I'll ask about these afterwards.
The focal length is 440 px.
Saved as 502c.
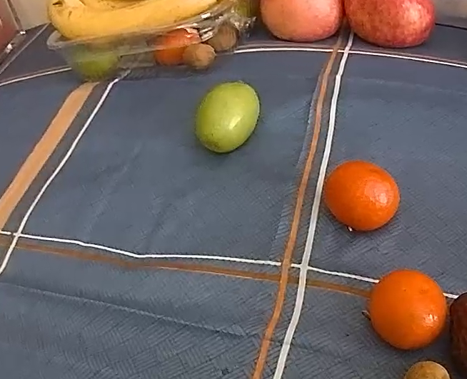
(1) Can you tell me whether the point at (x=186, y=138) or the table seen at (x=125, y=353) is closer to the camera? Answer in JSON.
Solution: {"value": "table seen at (x=125, y=353)"}
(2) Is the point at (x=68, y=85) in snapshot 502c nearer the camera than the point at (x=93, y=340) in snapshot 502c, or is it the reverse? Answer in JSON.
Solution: {"value": "point at (x=93, y=340) in snapshot 502c"}
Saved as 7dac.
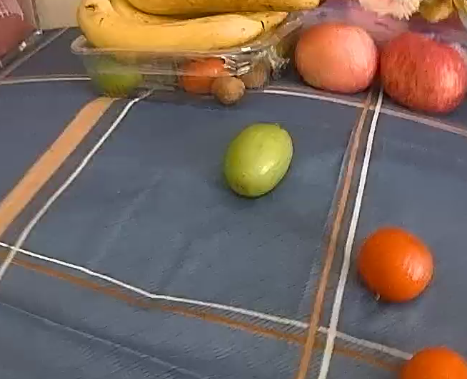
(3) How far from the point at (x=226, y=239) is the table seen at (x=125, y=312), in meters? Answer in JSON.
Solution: {"value_m": 0.071}
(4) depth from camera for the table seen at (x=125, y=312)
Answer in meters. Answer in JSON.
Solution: {"value_m": 0.215}
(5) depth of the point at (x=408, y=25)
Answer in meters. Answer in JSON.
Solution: {"value_m": 0.381}
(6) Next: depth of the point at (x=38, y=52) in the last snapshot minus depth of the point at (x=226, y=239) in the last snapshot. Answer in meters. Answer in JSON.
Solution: {"value_m": 0.273}
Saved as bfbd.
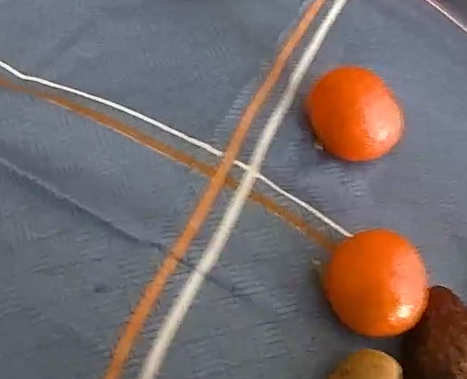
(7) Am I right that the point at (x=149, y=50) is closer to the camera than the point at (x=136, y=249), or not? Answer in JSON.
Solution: {"value": false}
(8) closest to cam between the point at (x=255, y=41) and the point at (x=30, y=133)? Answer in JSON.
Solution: {"value": "point at (x=30, y=133)"}
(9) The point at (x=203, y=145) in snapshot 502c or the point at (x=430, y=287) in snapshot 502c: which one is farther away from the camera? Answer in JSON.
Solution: {"value": "point at (x=203, y=145) in snapshot 502c"}
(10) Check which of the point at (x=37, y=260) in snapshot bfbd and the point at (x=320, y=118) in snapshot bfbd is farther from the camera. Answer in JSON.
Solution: {"value": "point at (x=320, y=118) in snapshot bfbd"}
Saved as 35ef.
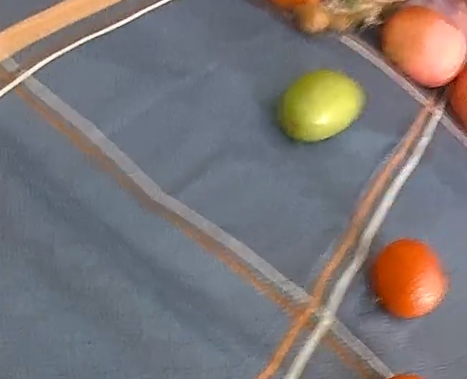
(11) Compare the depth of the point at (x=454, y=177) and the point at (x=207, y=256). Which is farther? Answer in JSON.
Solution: {"value": "point at (x=454, y=177)"}
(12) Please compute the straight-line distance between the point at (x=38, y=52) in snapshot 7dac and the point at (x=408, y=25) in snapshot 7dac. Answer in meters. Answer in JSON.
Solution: {"value_m": 0.435}
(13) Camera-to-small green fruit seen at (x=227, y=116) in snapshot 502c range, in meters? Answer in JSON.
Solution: {"value_m": 0.276}
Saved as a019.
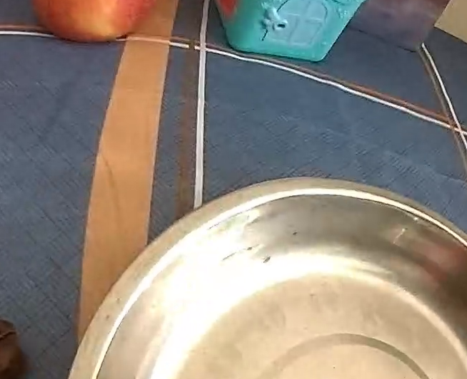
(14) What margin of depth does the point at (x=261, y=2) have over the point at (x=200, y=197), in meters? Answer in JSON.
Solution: {"value_m": 0.052}
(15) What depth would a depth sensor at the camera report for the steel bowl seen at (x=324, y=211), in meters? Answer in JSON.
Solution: {"value_m": 0.182}
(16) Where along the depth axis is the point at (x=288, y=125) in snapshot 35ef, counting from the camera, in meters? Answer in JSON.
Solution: {"value_m": 0.242}
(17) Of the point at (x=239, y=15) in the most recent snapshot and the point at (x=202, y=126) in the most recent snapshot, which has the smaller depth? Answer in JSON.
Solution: {"value": "point at (x=202, y=126) in the most recent snapshot"}
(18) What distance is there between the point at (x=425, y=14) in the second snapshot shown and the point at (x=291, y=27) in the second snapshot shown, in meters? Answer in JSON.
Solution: {"value_m": 0.133}
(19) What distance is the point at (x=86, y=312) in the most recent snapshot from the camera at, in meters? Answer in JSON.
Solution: {"value_m": 0.153}
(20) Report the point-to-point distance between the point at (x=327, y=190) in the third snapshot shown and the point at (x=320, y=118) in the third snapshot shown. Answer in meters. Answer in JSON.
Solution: {"value_m": 0.028}
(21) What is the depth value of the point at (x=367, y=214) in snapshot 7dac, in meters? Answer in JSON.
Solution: {"value_m": 0.260}
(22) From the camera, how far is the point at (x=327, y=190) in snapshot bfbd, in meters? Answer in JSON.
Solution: {"value_m": 0.165}
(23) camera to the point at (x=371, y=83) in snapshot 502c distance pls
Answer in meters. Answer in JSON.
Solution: {"value_m": 0.315}
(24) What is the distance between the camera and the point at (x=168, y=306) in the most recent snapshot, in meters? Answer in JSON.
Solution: {"value_m": 0.147}
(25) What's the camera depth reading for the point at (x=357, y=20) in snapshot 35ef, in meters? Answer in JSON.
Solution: {"value_m": 0.320}
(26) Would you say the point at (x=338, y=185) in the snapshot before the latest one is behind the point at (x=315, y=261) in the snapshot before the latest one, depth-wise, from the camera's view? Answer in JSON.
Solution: {"value": true}
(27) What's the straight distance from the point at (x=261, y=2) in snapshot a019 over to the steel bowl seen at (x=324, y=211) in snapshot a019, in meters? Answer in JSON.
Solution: {"value_m": 0.138}
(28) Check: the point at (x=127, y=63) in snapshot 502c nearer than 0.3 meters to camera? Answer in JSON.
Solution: {"value": false}
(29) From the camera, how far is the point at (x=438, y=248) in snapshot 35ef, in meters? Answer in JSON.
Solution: {"value_m": 0.244}
